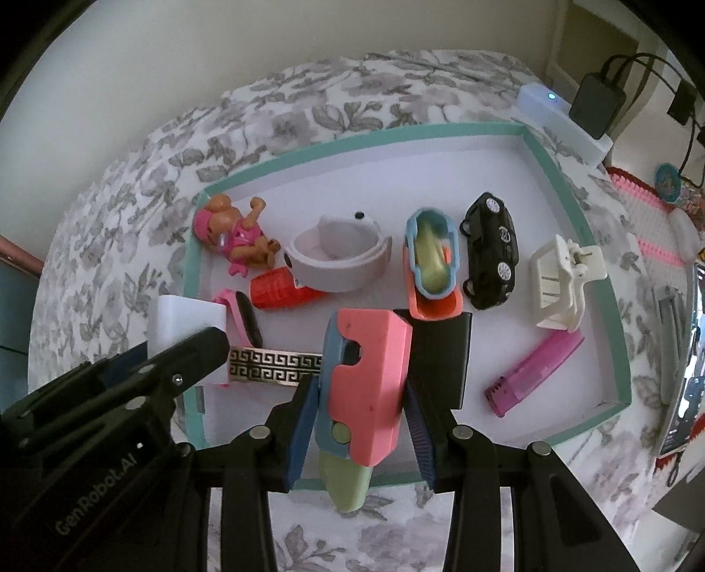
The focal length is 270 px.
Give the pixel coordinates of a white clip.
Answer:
(559, 281)

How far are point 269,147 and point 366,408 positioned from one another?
26.4 cm

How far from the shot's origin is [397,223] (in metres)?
0.183

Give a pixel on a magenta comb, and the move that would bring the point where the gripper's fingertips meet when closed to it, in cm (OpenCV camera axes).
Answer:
(532,374), offset (10.4, 0.2, 0.6)

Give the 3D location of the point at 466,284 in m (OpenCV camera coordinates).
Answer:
(0.067, -0.016, 0.158)

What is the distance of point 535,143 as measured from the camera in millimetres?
156

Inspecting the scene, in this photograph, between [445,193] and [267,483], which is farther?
[445,193]

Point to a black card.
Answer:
[445,351]

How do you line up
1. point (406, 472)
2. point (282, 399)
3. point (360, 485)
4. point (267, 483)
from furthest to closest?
point (282, 399), point (406, 472), point (360, 485), point (267, 483)

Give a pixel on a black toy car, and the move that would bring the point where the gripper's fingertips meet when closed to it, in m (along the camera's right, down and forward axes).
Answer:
(489,250), offset (0.075, -0.071, 0.011)

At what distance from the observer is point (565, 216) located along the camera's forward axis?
0.152 metres

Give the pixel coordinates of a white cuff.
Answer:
(335, 259)

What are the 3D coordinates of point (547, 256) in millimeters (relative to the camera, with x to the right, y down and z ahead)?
(122, -34, 140)

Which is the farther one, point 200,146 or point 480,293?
point 200,146

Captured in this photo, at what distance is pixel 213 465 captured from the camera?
0.065 meters

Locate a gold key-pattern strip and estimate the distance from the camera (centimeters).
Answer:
(272, 365), 14.6 centimeters

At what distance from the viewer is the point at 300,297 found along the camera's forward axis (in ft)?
0.539

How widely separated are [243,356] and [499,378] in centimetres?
15.2

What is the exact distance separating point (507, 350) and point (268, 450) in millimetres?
145

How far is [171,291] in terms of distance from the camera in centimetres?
21.3

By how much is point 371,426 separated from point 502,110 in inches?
12.55

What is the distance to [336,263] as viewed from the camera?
0.461ft

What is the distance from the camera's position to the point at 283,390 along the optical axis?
0.168 meters
